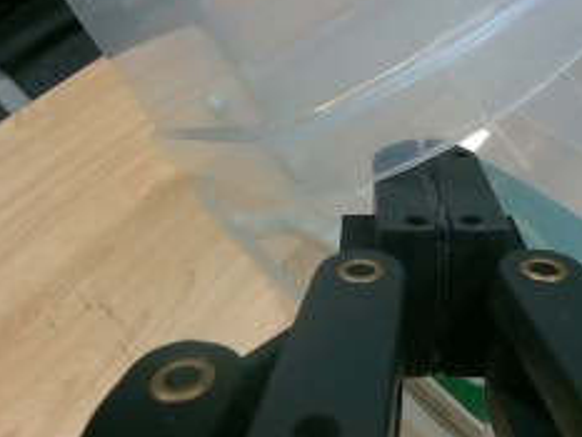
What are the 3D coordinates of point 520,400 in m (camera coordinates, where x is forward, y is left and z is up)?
(0.075, -0.033, -0.027)

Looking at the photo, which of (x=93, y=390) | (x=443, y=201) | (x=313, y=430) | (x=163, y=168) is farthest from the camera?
(x=163, y=168)

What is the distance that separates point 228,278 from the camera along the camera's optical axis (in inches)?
12.61

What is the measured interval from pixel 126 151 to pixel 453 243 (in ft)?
1.169

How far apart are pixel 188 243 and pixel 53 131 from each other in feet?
0.571

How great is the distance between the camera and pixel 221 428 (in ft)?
0.191

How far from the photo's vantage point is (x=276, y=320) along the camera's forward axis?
295 millimetres

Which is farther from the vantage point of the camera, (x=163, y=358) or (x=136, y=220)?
(x=136, y=220)

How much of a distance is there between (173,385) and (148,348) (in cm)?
25.4

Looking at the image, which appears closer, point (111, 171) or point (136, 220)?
point (136, 220)

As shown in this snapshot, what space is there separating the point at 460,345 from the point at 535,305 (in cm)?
2.7

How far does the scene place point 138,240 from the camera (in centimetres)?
35.4

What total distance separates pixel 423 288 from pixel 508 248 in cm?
1.5

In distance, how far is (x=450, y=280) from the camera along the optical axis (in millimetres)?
87

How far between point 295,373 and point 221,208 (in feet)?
0.939

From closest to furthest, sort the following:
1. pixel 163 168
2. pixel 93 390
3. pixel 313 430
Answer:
1. pixel 313 430
2. pixel 93 390
3. pixel 163 168

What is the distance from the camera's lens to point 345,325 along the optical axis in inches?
2.67

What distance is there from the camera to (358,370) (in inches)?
2.35

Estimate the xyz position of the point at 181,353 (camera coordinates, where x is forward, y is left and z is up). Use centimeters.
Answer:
(6.9, 1.3, -1.6)

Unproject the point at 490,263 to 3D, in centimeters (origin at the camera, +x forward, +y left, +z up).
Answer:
(8.5, -3.3, -0.7)

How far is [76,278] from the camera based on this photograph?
1.145ft

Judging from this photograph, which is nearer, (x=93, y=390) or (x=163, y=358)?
(x=163, y=358)

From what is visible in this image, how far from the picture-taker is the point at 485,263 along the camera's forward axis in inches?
3.34
